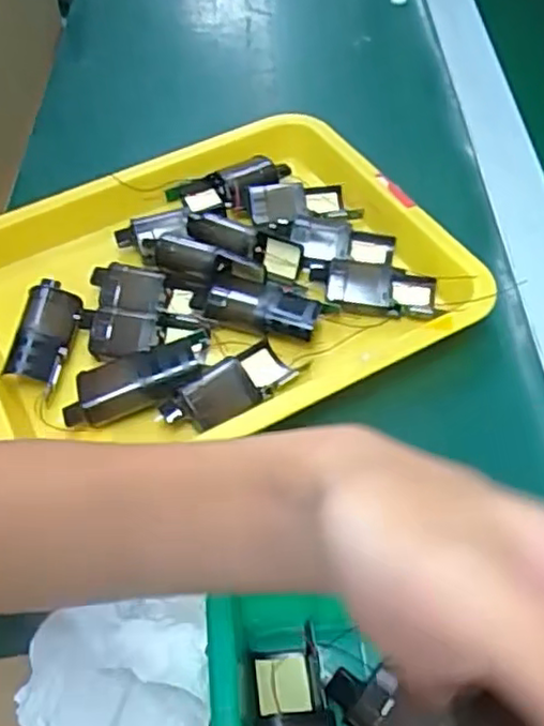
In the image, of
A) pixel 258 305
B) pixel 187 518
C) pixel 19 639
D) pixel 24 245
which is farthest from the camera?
pixel 24 245

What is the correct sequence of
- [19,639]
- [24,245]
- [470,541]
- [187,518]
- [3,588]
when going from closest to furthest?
1. [470,541]
2. [187,518]
3. [3,588]
4. [19,639]
5. [24,245]

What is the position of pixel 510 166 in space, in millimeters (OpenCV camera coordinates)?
(347, -287, 1028)

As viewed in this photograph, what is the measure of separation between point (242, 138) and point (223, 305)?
0.176 meters

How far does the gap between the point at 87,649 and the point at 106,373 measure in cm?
16.6

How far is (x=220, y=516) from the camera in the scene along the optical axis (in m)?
0.220

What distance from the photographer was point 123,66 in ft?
2.422

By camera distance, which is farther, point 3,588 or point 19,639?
point 19,639

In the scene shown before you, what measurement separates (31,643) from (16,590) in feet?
0.233

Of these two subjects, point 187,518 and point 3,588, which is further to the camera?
point 3,588

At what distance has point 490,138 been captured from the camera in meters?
0.985

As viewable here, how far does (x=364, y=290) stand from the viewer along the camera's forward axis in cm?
48.0

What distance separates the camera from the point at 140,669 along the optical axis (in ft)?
1.036

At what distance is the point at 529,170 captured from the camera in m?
1.027

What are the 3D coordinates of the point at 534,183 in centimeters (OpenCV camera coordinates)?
(38.9, -26.6, 104.6)

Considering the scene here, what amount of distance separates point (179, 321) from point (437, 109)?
31.9cm

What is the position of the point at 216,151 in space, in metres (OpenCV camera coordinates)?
(-0.045, -0.172, 0.566)

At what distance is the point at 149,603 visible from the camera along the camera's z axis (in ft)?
1.177

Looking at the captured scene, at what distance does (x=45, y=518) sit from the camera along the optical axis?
0.261 meters

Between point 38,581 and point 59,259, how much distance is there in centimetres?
32.3

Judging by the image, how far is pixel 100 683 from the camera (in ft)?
1.094

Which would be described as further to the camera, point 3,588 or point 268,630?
point 268,630

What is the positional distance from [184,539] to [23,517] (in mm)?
79
